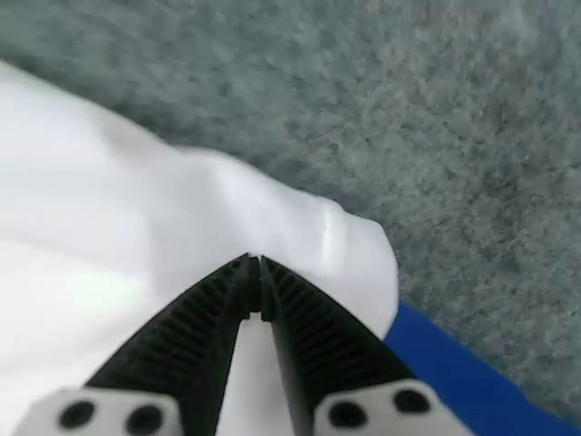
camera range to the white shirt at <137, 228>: 4.9 inches
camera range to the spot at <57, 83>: 4.8 inches
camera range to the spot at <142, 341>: 3.7 inches
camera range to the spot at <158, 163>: 4.8 inches
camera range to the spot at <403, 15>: 5.3 inches
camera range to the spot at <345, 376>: 3.4 inches
